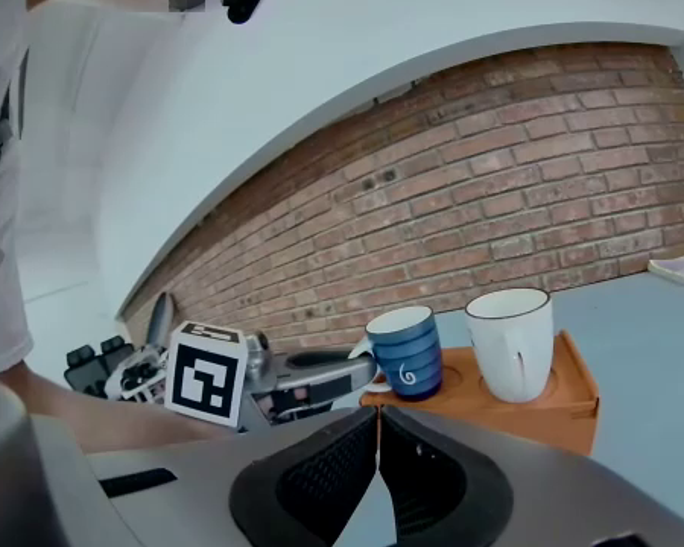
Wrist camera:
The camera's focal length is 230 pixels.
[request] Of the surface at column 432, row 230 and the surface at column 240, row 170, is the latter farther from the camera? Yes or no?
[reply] Yes
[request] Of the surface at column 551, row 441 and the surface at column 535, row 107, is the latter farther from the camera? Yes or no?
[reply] Yes
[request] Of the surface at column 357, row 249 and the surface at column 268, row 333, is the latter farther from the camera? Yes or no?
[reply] Yes
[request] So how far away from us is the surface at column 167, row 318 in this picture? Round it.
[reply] 56 in
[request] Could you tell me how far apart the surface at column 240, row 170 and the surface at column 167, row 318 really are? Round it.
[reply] 49 in
